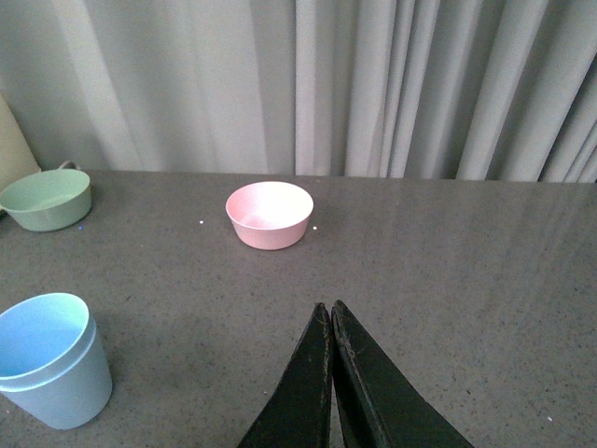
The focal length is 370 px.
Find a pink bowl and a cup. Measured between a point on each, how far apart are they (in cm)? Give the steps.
Pink bowl: at (268, 212), depth ≈ 57.0 cm
Cup: at (54, 373), depth ≈ 26.4 cm
Gap in the image plane ≈ 18.2 cm
Depth gap = 57.0 - 26.4 = 30.6 cm
Distance = √(gap in the image plane² + depth gap²) = √(18.2² + 30.6²) = 35.6 cm
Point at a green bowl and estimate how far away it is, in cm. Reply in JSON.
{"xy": [54, 207], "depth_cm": 52.0}
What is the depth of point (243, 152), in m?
0.67
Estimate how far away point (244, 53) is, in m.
0.56
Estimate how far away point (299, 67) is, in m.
0.56
